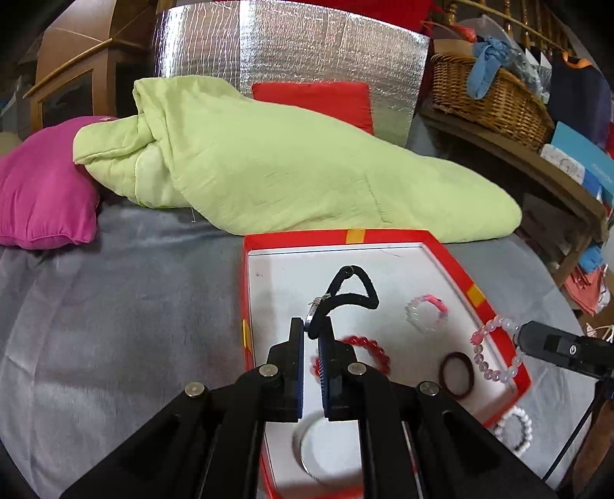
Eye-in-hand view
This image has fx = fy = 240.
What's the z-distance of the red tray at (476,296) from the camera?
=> approx. 234mm
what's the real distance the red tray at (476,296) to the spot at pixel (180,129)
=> approx. 413mm
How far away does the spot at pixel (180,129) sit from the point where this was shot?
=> approx. 221mm
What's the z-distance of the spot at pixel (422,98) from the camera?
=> approx. 686mm
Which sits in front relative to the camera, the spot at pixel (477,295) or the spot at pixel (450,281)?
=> the spot at pixel (477,295)
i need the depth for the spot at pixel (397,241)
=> approx. 317mm
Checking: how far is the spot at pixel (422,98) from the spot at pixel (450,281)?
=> approx. 840mm
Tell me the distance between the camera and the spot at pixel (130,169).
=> approx. 223mm
